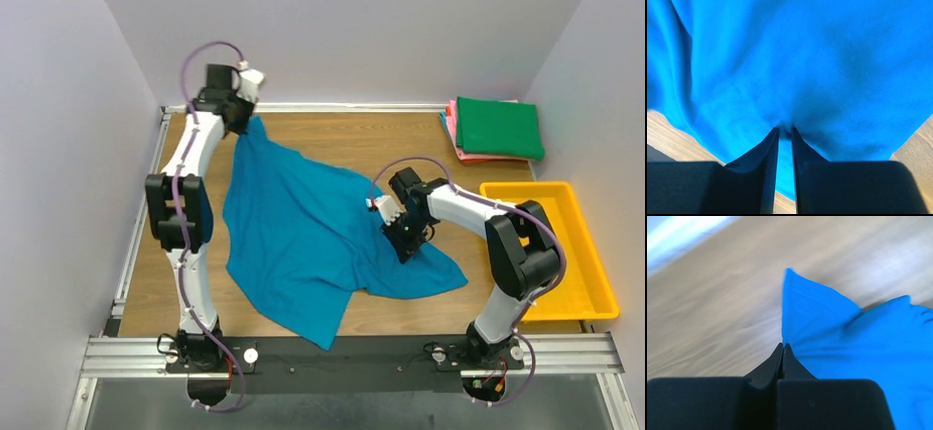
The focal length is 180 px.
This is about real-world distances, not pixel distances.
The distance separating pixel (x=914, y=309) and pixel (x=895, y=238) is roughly 98 millimeters.
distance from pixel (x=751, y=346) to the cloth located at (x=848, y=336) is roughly 148 millimeters
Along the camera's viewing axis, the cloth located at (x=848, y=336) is 244 millimeters out.
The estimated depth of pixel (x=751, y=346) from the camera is 275 millimeters.
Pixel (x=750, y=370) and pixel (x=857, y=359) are 165 millimeters apart.
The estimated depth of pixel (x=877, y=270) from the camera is 238 millimeters.
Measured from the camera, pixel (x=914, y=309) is 229 millimeters away.
